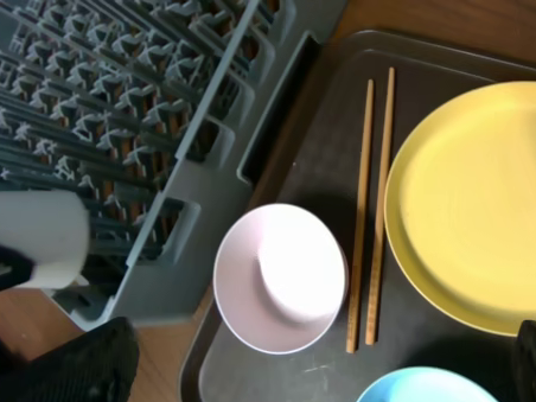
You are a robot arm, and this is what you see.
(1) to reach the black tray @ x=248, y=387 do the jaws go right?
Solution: No
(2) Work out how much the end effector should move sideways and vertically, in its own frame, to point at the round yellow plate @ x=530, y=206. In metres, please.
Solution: 0.157 m to the right / 0.046 m down
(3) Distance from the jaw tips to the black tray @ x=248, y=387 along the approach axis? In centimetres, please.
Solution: 18.5 cm
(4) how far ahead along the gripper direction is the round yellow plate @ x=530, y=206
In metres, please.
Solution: 0.194 m
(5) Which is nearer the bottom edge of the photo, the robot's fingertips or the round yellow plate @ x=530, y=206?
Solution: The robot's fingertips
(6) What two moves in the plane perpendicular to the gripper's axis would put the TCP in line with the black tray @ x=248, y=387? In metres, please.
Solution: 0.068 m to the left / 0.227 m down
